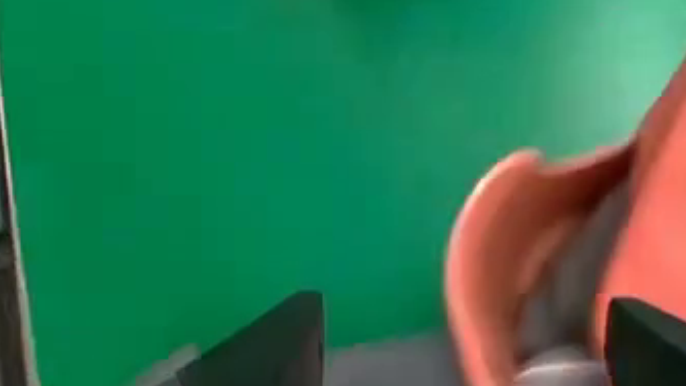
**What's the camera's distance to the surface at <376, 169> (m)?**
0.373 meters or so.

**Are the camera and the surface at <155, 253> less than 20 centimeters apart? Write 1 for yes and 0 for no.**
0

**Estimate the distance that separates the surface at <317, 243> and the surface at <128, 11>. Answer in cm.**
Around 19.5 centimeters, point to point.

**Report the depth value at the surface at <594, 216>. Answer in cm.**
Its depth is about 27.4 centimeters.

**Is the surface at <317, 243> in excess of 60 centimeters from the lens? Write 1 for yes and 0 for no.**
0

